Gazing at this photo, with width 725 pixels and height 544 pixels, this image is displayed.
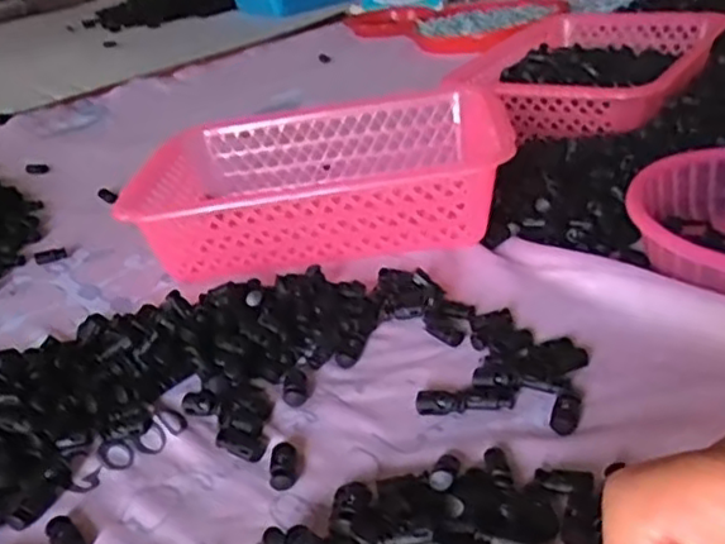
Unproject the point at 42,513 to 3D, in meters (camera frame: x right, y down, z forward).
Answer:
(-0.169, 0.127, 0.398)

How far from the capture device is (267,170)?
730mm

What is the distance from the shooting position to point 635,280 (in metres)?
0.505

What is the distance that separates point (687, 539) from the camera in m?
0.170

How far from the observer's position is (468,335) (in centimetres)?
49.8

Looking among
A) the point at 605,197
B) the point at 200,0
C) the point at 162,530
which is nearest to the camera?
the point at 162,530

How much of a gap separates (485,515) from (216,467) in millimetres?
148

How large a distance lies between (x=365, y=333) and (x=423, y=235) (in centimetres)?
10.5

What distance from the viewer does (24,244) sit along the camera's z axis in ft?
2.258

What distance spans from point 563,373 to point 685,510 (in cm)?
28.9

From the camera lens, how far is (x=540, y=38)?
933 millimetres

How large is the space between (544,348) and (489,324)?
0.140 ft

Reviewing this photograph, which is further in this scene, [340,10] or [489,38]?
[340,10]

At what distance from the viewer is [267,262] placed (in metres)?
0.590

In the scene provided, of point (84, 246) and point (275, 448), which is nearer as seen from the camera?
point (275, 448)

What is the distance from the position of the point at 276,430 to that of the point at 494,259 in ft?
0.741

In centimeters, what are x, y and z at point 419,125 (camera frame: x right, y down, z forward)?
(5.1, -13.3, 70.4)

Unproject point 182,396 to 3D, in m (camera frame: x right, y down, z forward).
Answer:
(-0.113, 0.078, 0.478)

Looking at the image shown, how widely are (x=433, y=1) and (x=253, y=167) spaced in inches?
30.68

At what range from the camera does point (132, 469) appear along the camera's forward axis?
0.426 meters

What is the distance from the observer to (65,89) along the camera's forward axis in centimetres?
118.2

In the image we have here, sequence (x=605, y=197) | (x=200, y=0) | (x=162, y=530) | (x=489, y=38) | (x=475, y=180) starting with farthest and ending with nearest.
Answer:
(x=200, y=0)
(x=489, y=38)
(x=605, y=197)
(x=475, y=180)
(x=162, y=530)

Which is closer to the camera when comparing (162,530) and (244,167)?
(162,530)
